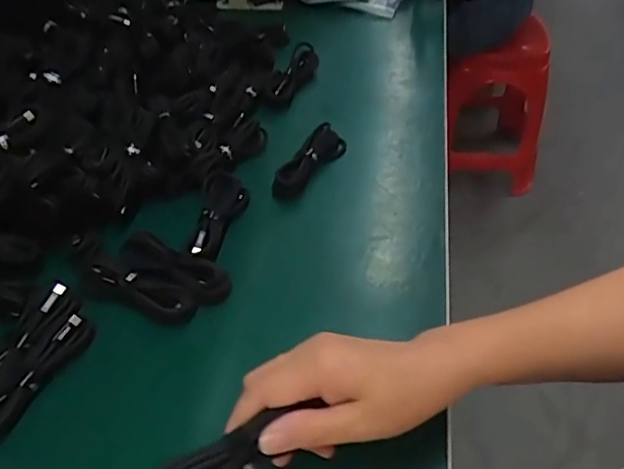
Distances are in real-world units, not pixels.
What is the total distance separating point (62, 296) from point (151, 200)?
0.132 meters

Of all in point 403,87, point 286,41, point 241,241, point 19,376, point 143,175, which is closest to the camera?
point 19,376

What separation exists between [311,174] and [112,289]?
22.4 cm

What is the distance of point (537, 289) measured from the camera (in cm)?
182.4

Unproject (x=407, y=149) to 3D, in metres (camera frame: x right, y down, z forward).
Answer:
(0.105, -0.094, 0.575)

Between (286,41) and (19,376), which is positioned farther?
(286,41)

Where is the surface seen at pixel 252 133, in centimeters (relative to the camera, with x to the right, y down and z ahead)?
(-6.7, -11.3, 57.6)

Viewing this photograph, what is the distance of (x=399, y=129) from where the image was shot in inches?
23.43

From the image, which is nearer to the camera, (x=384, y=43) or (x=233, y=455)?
(x=233, y=455)

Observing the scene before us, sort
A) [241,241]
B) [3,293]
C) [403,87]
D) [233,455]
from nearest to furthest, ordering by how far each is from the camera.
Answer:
[233,455]
[3,293]
[241,241]
[403,87]

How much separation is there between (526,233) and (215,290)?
1.598m

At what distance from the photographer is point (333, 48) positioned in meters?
0.705

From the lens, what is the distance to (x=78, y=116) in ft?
1.699

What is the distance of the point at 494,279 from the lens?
1.856 m

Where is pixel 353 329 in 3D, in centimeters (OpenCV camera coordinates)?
(5.0, 11.6, 63.1)

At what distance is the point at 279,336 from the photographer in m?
0.659

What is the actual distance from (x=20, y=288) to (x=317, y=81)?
435 mm

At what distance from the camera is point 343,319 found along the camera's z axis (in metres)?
0.628

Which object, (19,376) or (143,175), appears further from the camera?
(143,175)

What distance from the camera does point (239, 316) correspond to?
0.645m

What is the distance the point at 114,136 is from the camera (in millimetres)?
512

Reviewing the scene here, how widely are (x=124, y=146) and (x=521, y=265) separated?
1.634m

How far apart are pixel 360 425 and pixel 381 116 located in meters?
0.419
